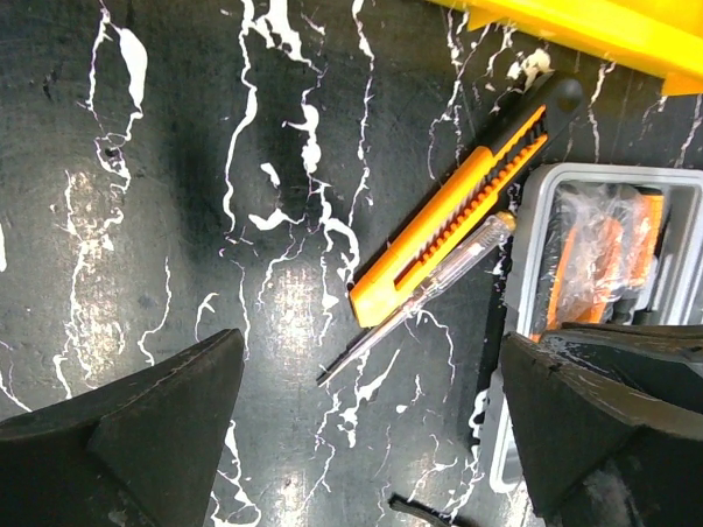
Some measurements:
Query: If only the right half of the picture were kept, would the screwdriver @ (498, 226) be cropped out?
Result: no
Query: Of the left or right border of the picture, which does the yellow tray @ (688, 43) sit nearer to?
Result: right
